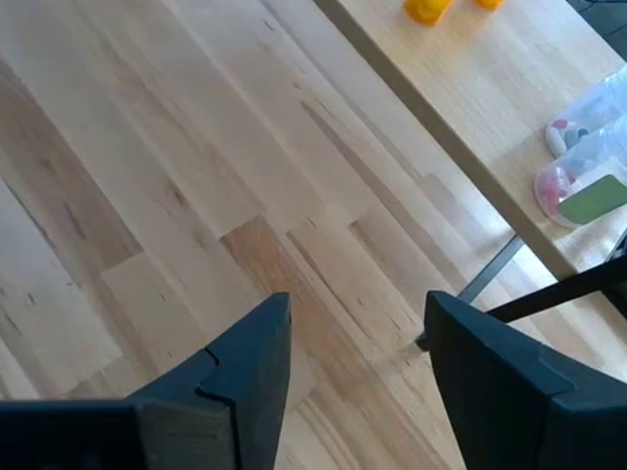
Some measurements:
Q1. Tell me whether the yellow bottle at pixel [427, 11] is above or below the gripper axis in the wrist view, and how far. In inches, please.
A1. up 3.4 inches

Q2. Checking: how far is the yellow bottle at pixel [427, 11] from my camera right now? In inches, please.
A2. 9.2 inches

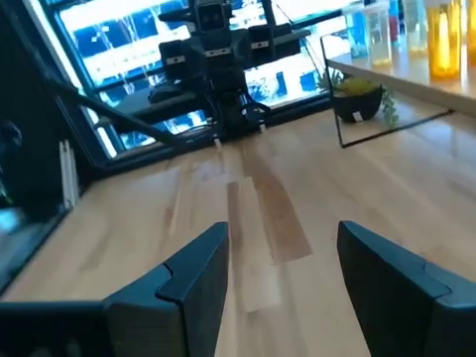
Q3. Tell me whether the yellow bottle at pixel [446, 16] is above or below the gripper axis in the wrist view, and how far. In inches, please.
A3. up 3.4 inches

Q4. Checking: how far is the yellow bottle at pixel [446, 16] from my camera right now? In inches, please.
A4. 9.3 inches

